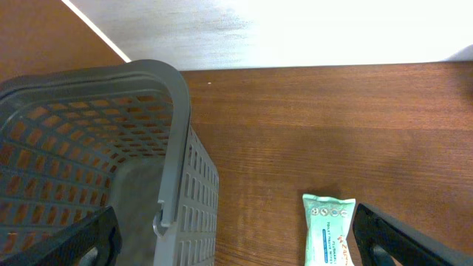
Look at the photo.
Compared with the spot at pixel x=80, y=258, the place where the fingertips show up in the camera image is higher.
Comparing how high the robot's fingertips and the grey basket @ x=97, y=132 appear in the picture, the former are lower.
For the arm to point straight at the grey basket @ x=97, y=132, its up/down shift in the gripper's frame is 0.110 metres down.
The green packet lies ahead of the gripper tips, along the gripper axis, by 0.229 metres.
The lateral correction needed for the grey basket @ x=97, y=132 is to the left.
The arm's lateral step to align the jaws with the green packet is 0.152 metres to the right.
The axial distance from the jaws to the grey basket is 0.303 metres.
